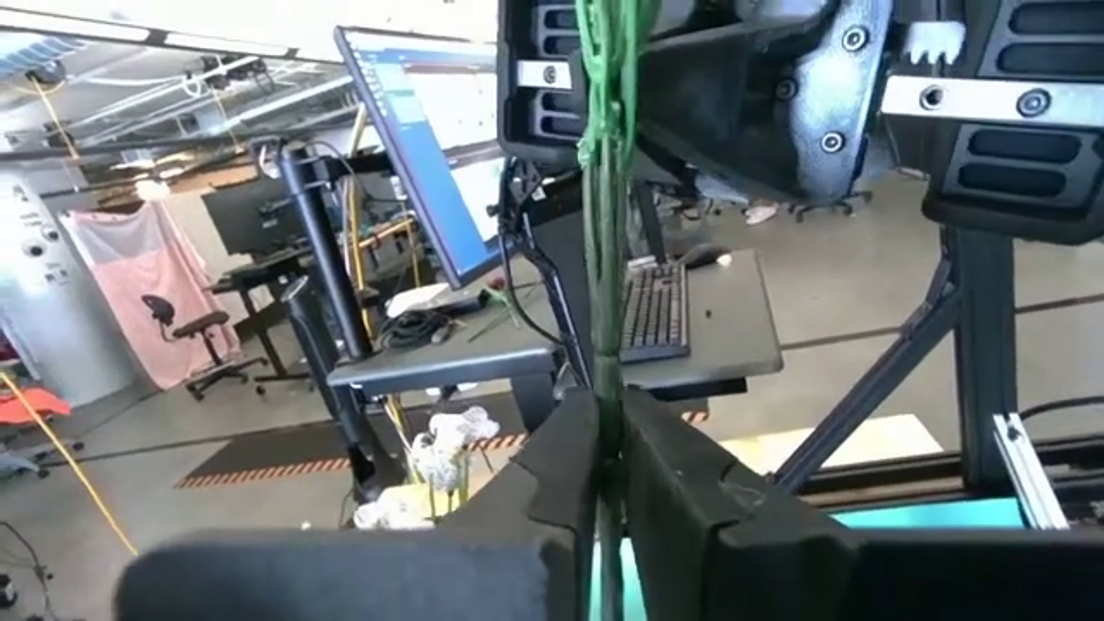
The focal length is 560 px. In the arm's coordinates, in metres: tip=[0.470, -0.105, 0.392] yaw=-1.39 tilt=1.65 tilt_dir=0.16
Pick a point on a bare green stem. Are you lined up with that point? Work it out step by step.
Bare green stem: pixel (604, 328)
Spot straight below the gripper: (608, 413)
Offset right in the image ≈ 0.002 m
Offset up in the image ≈ -0.005 m (measured parallel to the ground, though from here the point appears above the landing spot)
Image right, in the arm's axes = (cos(yaw), sin(yaw)) = (cos(-1.39), sin(-1.39)) = (0.180, -0.984)
Image up, in the arm's axes = (-sin(yaw), cos(yaw)) = (0.984, 0.180)
Move = offset right × image right + offset up × image up = 0.002 × (0.180, -0.984) + (-0.005) × (0.984, 0.180) = (-0.005, -0.003) m
Target = tip + move = (0.470, -0.105) + (-0.005, -0.003) = (0.465, -0.108) m
Length of the move = √((-0.005)² + (-0.003)²) = 0.006 m
Lined up (within 0.02 m)? 0.006 < 0.02, so yes
